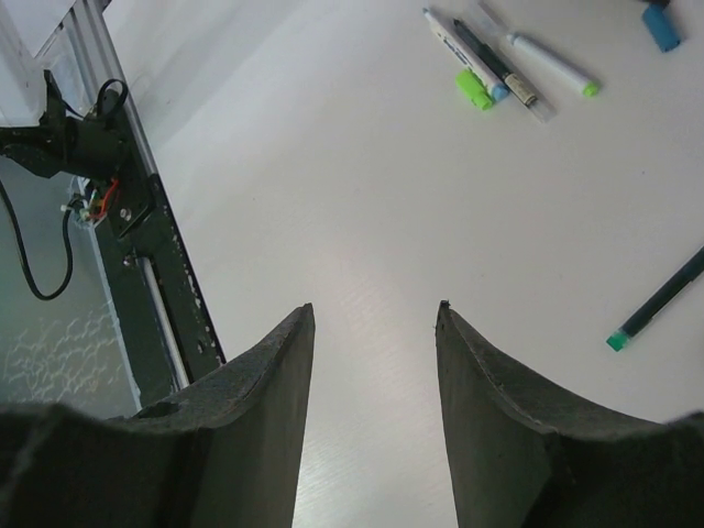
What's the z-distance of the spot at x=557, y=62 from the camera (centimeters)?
Approximately 32.4 centimeters

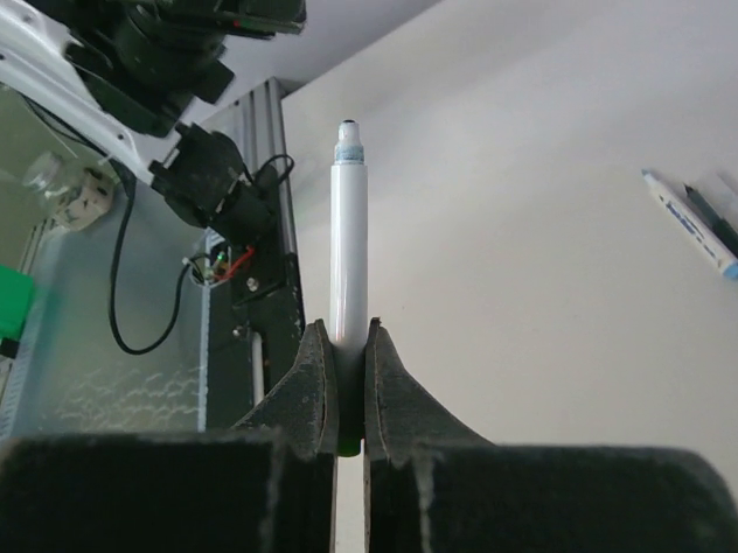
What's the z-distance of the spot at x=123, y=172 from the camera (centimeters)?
Approximately 82.7 centimeters

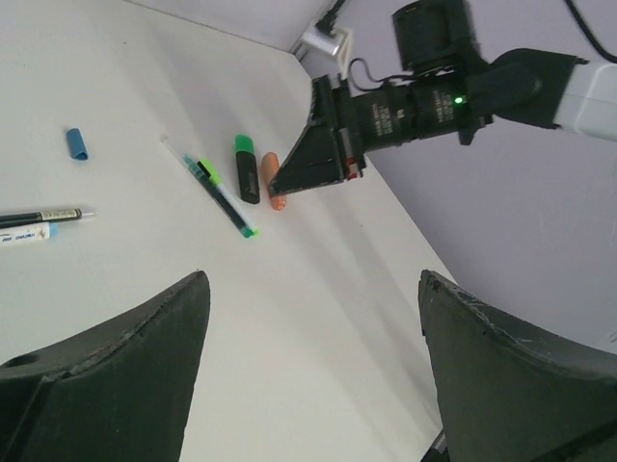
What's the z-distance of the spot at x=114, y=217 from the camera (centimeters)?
Approximately 36.9 centimeters

